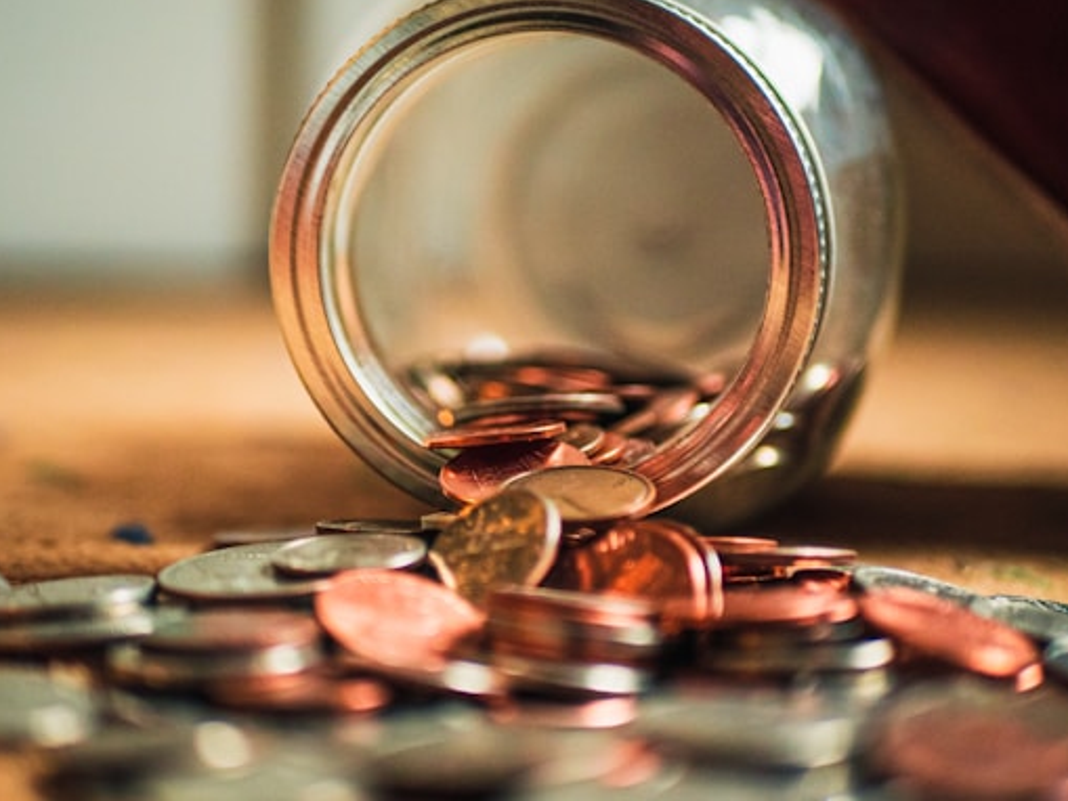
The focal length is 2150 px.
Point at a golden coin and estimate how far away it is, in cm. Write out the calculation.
Pixel: (590, 491)
Endpoints: (508, 483), (655, 500)
Size in the image = sqrt((655 - 508)^2 + (500 - 483)^2) = 148 px
True size ≈ 1.8 cm
Distance from the camera = focal length * true size / size in the image = 2150 * 1.8 / 148 = 26.1 cm
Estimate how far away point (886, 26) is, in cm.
32.9
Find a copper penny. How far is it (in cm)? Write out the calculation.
Pixel: (643, 571)
Endpoints: (561, 554), (716, 586)
Size in the image = sqrt((716 - 561)^2 + (586 - 554)^2) = 158 px
True size ≈ 1.8 cm
Distance from the camera = focal length * true size / size in the image = 2150 * 1.8 / 158 = 24.5 cm
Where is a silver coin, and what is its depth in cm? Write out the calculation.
Pixel: (754, 728)
Endpoints: (636, 720), (859, 734)
Size in the image = sqrt((859 - 636)^2 + (734 - 720)^2) = 223 px
True size ≈ 2.2 cm
Distance from the camera = focal length * true size / size in the image = 2150 * 2.2 / 223 = 21.2 cm
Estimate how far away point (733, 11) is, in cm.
30.1
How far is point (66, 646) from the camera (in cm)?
23.7
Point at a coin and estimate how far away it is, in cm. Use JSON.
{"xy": [1, 709], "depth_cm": 21.8}
